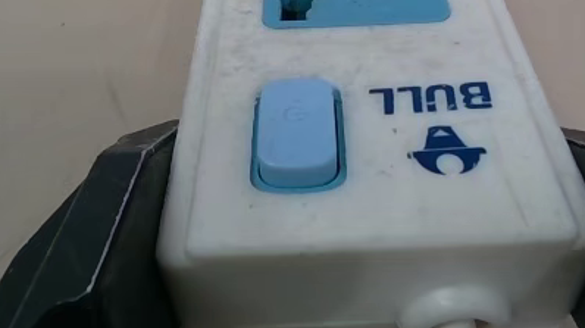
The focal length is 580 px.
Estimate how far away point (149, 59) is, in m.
0.133
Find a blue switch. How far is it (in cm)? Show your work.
Location: (296, 134)
Opposite edges: (253, 134), (341, 134)
Size in pixels = 341 - 253 = 88 px
Real size: about 1.1 cm
Depth = focal length * real size / size in pixels = 580 * 1.1 / 88 = 7.2 cm
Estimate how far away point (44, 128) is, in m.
0.118
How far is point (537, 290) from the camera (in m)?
0.073
